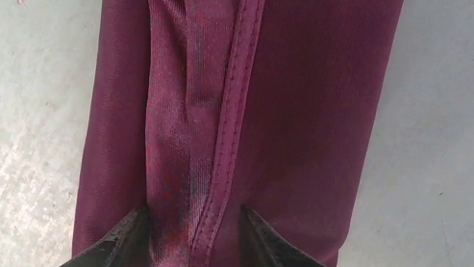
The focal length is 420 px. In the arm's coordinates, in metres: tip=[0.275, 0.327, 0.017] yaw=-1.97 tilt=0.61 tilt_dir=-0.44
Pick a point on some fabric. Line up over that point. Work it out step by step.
Fabric: pixel (248, 23)
Going straight down, the gripper lands at: (192, 215)
Error right in the picture: about 0.014 m
Error up in the picture: about 0.064 m
Picture right, in the arm's axes = (cos(yaw), sin(yaw)) = (cos(-1.97), sin(-1.97)) = (-0.389, -0.921)
Picture up, in the arm's axes = (-sin(yaw), cos(yaw)) = (0.921, -0.389)
Move = error right * picture right + error up * picture up = 0.014 * (-0.389, -0.921) + 0.064 * (0.921, -0.389) = (0.053, -0.038) m
Goal = tip + move = (0.275, 0.327) + (0.053, -0.038) = (0.328, 0.289) m
Distance to move = sqrt(0.053^2 + (-0.038)^2) = 0.065 m
Lined up before the move (within 0.02 m)? 0.065 >= 0.02, so no
